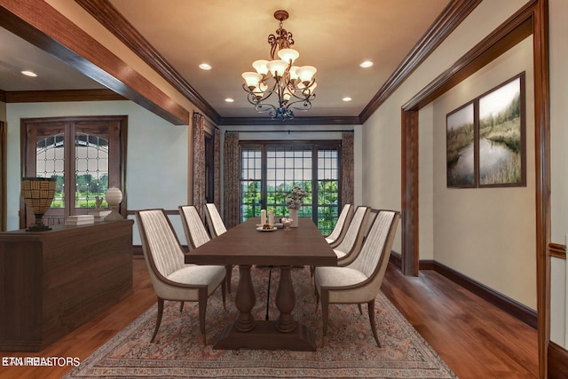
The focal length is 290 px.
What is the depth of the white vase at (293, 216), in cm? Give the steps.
Edges: (293, 208), (294, 227)
Real size ~ 21.6 cm
Size in the image = sqrt((294 - 293)**2 + (227 - 208)**2) = 19 px
Distance from the camera = focal length * real size / size in the image = 290 * 21.6 / 19 = 329.7 cm
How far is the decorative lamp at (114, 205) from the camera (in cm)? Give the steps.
Edges: (113, 187), (114, 221)
Real size ~ 35.6 cm
Size in the image = sqrt((114 - 113)**2 + (221 - 187)**2) = 34 px
Distance from the camera = focal length * real size / size in the image = 290 * 35.6 / 34 = 303.6 cm
